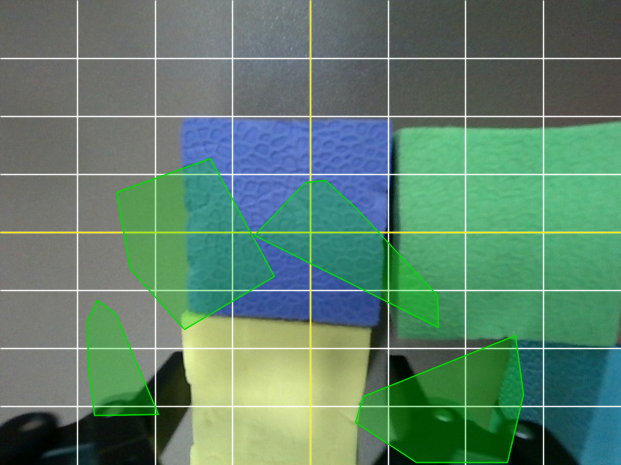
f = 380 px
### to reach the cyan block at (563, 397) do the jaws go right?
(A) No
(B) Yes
(B) Yes

